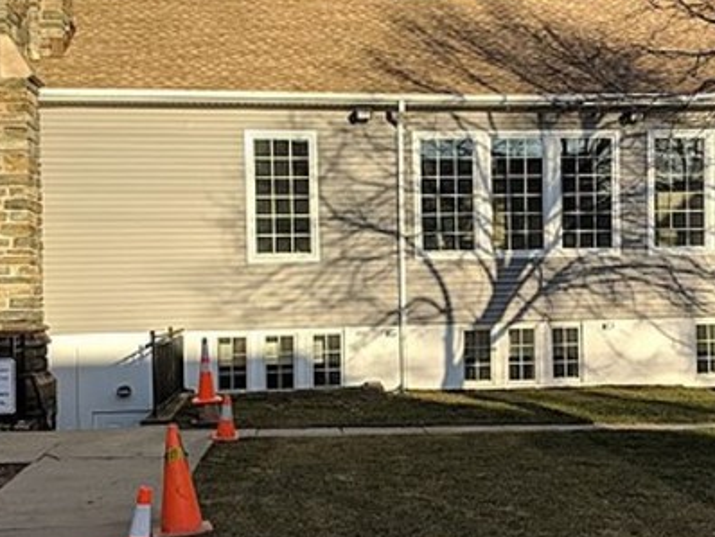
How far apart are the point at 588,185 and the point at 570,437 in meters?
5.94

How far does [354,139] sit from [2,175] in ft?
15.4

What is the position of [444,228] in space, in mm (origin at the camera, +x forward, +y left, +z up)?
(16284, -1237, 557)

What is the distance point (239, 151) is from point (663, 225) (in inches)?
241

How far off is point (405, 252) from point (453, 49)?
338cm

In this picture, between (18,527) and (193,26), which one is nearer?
(18,527)

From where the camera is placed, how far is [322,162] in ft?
52.8

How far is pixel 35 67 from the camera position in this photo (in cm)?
1559

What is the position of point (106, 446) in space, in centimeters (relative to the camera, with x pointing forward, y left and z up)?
(1155, 245, -175)

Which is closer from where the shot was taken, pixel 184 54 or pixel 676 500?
pixel 676 500

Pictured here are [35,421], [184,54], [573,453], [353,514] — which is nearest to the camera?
[353,514]

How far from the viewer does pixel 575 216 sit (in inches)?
645

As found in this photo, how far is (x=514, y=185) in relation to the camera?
16.3 meters

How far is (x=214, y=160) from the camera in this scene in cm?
1589

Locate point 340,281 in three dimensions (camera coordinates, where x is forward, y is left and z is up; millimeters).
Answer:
(16028, 226, -175)

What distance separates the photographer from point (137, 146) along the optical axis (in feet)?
51.7

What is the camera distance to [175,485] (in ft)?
24.2

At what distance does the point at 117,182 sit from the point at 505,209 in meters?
5.33

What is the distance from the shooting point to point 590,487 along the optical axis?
8.52 metres

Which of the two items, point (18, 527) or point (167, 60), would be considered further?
point (167, 60)

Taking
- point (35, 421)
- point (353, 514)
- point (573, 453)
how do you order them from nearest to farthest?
point (353, 514)
point (573, 453)
point (35, 421)

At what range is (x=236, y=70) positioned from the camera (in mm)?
16131

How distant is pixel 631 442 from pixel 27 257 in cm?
764
